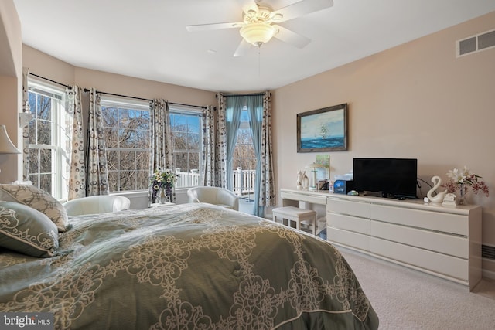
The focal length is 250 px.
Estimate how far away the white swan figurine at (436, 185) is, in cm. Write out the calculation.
Opposite edges: (436, 175), (436, 204)
Actual size ≈ 31.5 cm
Size in pixels = 204 − 175 = 29 px
Depth = focal length × actual size / size in pixels = 250 × 31.5 / 29 = 271.6 cm
